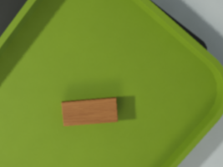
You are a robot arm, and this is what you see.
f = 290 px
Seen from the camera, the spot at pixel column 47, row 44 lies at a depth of 12.4 inches.
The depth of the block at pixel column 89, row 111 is 12.1 inches.
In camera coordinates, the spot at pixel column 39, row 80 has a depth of 12.5 inches.
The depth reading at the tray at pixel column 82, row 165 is 12.7 inches.
